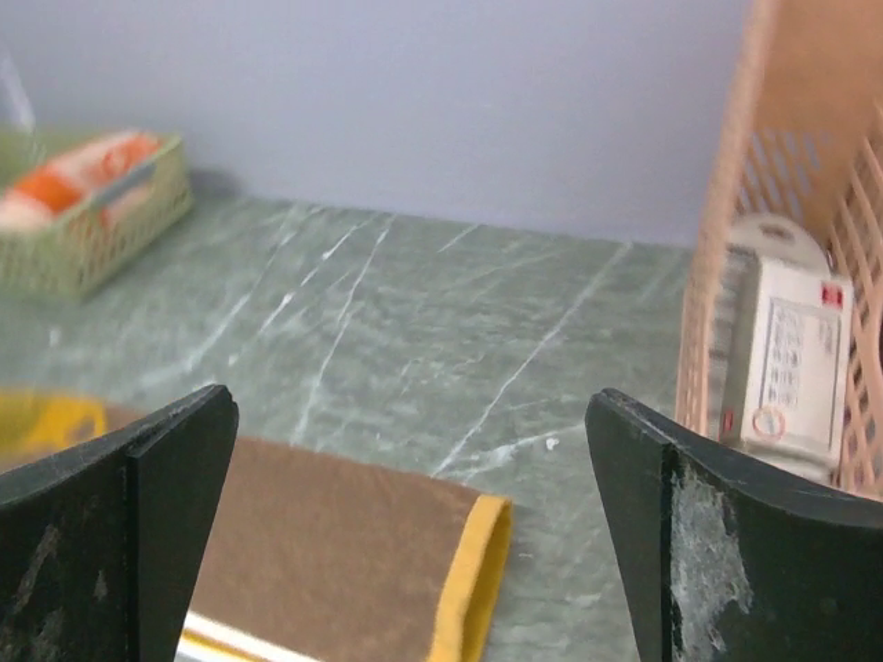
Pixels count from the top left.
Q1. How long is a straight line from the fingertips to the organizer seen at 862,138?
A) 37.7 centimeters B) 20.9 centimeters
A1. A)

